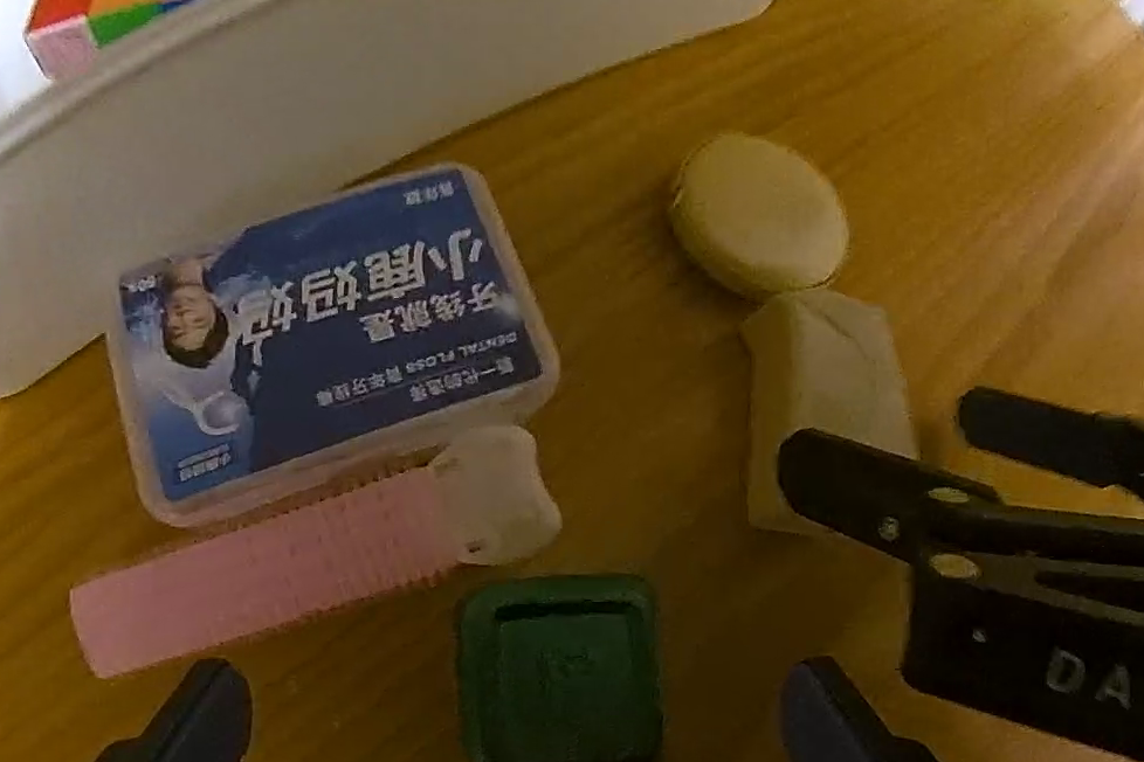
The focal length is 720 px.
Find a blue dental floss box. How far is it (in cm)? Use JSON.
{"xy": [332, 340], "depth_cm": 13.6}
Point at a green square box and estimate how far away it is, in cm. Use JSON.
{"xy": [560, 681], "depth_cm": 12.1}
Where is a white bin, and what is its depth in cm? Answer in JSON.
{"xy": [297, 74], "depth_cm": 12.0}
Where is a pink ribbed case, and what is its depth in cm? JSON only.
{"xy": [284, 581], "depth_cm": 13.5}
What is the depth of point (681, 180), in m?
0.180
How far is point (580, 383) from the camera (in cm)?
17.7
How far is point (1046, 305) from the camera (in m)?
0.214
